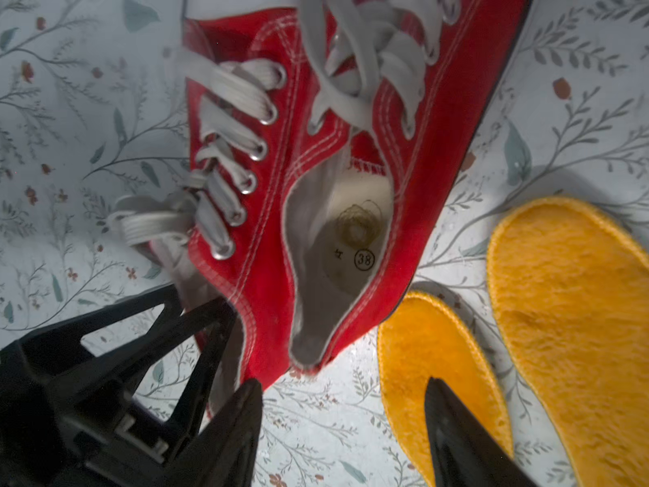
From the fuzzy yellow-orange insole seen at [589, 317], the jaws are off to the left as seen in the photo.
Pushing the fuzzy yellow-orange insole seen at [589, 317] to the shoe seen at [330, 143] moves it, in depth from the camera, closer
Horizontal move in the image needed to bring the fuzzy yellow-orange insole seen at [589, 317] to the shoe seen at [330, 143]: left.
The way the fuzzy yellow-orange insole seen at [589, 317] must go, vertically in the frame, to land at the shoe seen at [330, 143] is up.
